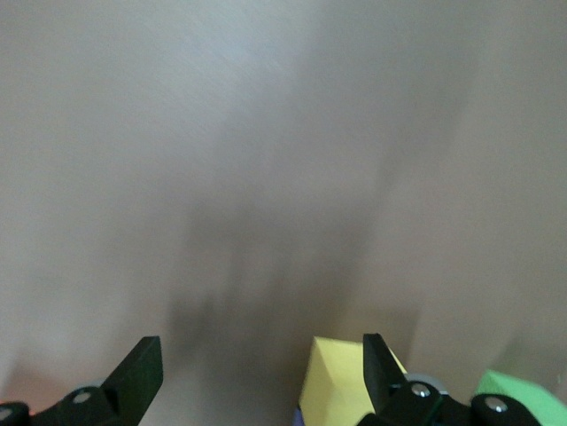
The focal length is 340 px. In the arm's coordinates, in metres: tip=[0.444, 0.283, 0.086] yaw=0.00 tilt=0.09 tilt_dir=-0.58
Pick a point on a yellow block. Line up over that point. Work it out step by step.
Yellow block: pixel (335, 399)
Spot straight below the gripper: (260, 275)
Gap right in the picture ≈ 0.043 m
Gap up in the picture ≈ -0.061 m
Picture right, in the arm's axes = (cos(yaw), sin(yaw)) = (cos(0.00), sin(0.00)) = (1.000, 0.000)
Picture up, in the arm's axes = (-sin(yaw), cos(yaw)) = (0.000, 1.000)
Move = gap right × picture right + gap up × picture up = 0.043 × (1.000, 0.000) + (-0.061) × (0.000, 1.000) = (0.043, -0.061) m
Target = tip + move = (0.444, 0.283) + (0.043, -0.061) = (0.487, 0.222) m
Distance to move = √(0.043² + (-0.061)²) = 0.075 m
Lined up to begin with (within 0.02 m)? 0.075 ≥ 0.02, so no
